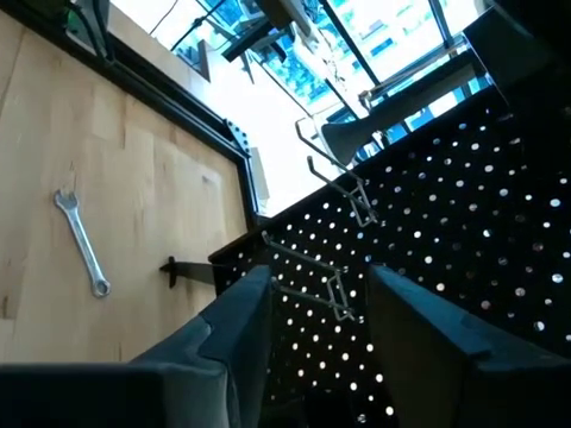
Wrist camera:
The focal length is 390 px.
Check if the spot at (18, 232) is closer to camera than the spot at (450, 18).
yes

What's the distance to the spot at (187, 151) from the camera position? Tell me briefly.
Looks like 58.6 centimeters.

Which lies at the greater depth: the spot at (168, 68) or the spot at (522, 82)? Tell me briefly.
The spot at (168, 68).

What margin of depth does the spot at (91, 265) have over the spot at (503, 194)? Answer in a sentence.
I'd say 5.3 centimeters.

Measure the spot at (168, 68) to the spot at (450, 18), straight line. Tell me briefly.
Looks like 375.7 centimeters.

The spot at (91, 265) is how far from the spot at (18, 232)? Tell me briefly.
Looks like 6.5 centimeters.

